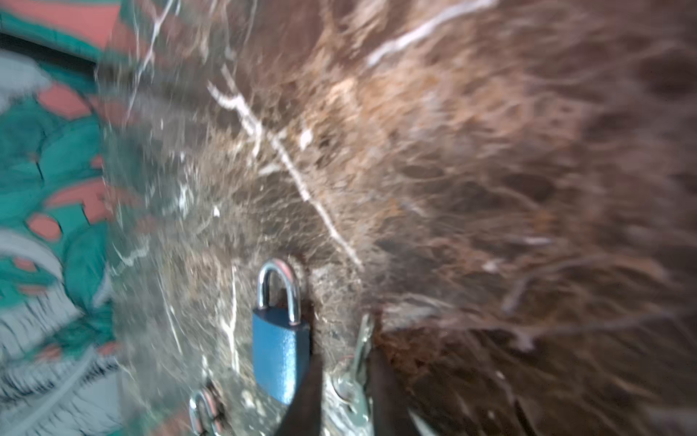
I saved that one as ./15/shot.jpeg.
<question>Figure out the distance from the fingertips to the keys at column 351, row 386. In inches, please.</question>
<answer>0.7</answer>
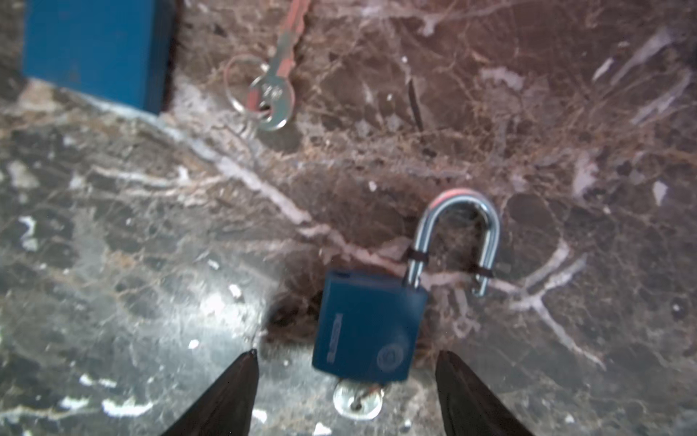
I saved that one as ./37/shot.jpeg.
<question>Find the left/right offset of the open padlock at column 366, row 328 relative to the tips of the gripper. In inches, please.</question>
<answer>right 0.3</answer>
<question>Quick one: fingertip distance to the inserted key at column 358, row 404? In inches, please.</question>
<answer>1.0</answer>
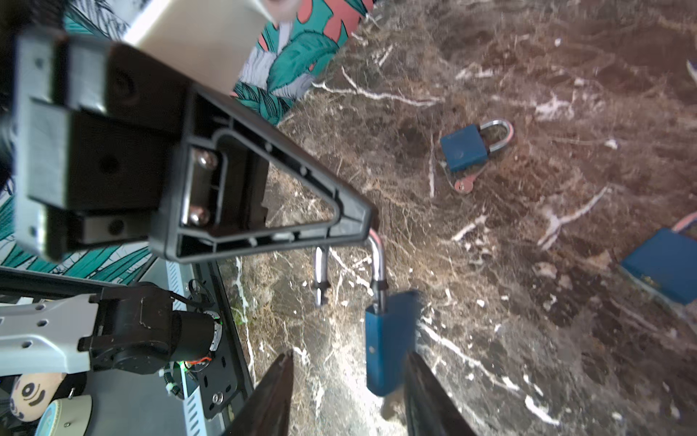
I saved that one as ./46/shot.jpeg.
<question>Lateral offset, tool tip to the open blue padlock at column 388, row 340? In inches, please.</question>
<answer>right 0.8</answer>
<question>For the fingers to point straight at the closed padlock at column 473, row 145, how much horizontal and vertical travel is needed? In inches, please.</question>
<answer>right 5.6, up 1.6</answer>
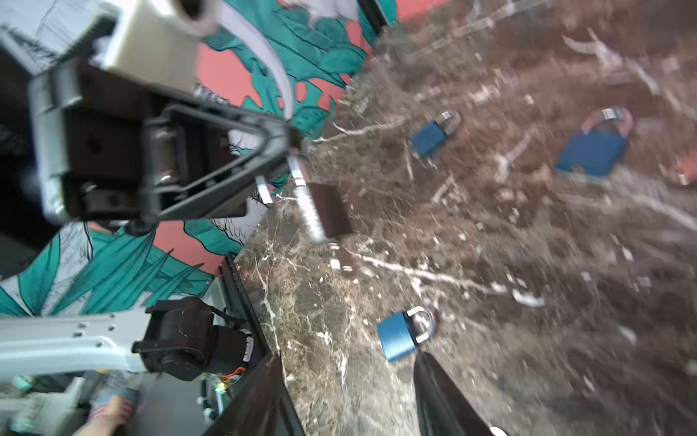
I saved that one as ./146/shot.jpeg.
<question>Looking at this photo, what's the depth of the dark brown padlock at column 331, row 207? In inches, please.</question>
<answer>4.9</answer>
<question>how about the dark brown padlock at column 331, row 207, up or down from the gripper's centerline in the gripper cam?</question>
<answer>up</answer>
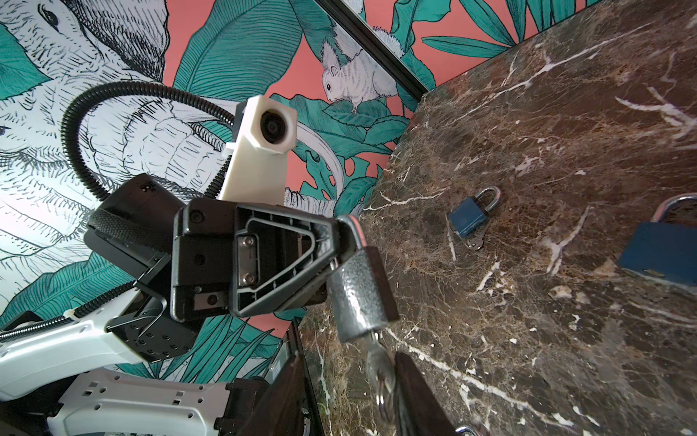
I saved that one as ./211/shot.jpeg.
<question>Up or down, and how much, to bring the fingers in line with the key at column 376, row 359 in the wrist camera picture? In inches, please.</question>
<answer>up 0.3</answer>
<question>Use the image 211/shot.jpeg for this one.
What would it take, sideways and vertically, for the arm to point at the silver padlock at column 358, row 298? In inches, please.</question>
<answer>right 0.2, up 0.9</answer>
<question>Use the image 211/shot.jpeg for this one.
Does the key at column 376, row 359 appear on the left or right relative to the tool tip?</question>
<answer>right</answer>
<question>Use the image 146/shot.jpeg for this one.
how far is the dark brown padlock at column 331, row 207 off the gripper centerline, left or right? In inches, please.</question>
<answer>left 0.2</answer>
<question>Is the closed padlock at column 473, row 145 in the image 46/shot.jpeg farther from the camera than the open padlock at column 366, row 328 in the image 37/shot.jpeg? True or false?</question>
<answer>True</answer>
